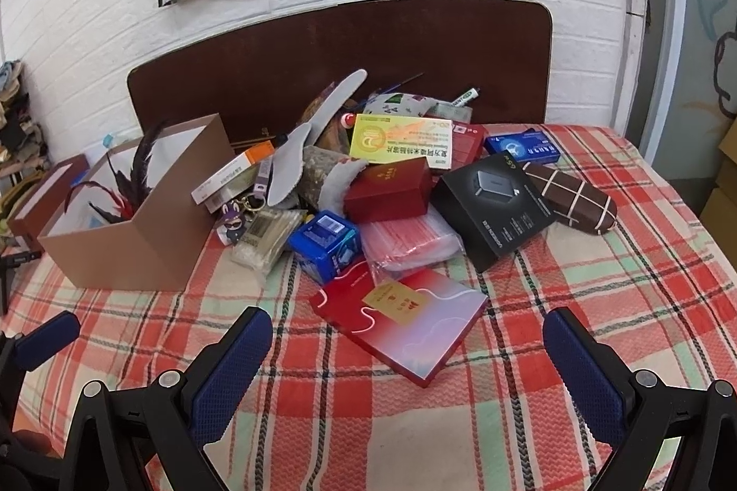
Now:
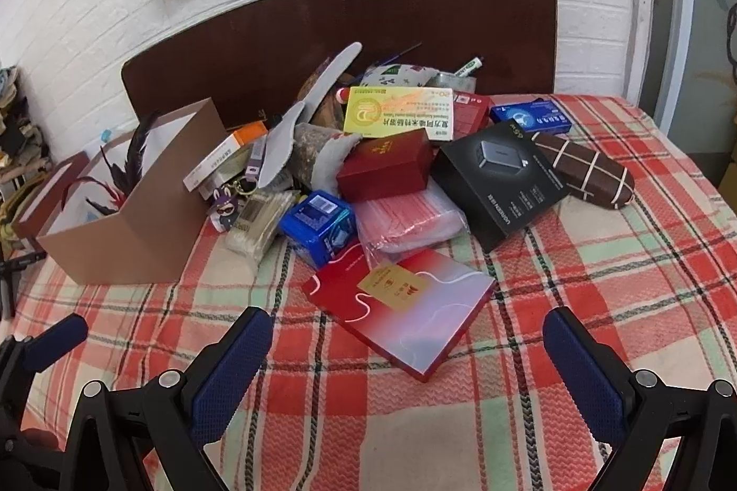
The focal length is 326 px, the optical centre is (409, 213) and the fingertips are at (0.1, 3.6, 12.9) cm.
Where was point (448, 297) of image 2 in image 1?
[446, 312]
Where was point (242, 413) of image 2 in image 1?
[251, 415]
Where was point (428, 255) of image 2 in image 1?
[427, 274]
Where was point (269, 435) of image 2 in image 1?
[279, 437]
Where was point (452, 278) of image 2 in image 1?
[449, 295]
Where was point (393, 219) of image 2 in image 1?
[396, 240]
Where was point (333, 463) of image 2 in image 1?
[341, 461]
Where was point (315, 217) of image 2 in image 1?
[324, 236]
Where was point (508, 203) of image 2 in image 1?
[501, 228]
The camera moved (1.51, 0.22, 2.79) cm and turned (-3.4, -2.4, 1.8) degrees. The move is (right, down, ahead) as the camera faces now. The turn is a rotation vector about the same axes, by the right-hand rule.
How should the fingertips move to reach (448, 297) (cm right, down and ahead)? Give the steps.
Same point in image 1: (446, 312)
Lens distortion: small
Without the rotation = (446, 312) rotated by (3.4, 2.4, -1.8) degrees = (462, 290)
Shift in x = 462 - 448 = 14 px
Pixels from centre = 462 - 409 = 53 px
Depth = (focal length · move right - pixels from centre · move ahead) / shift = (326 · 1.51 - 53 · 2.79) / 14 = (492.26 - 147.87) / 14 = 344.39 / 14 = 24.6 cm
Right of the camera ≈ 3.1 cm
Down from the camera ≈ 6.5 cm
From the fingertips = (right, down, depth) - fingertips = (3.1, 6.5, 24.6) - (0.1, 3.6, 12.9) = (3.0, 2.9, 11.7) cm
Is that point where the fingertips would close? no
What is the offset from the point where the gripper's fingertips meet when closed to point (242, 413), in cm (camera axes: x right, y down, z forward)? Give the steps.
Same point in image 1: (251, 415)
Lens distortion: too large to triangulate
Depth ≈ 19.7 cm
Right of the camera ≈ -13.2 cm
Down from the camera ≈ 15.8 cm
From the fingertips = (right, down, depth) - fingertips = (-13.2, 15.8, 19.7) - (0.1, 3.6, 12.9) = (-13.3, 12.2, 6.8) cm
Is that point where the fingertips would close? no
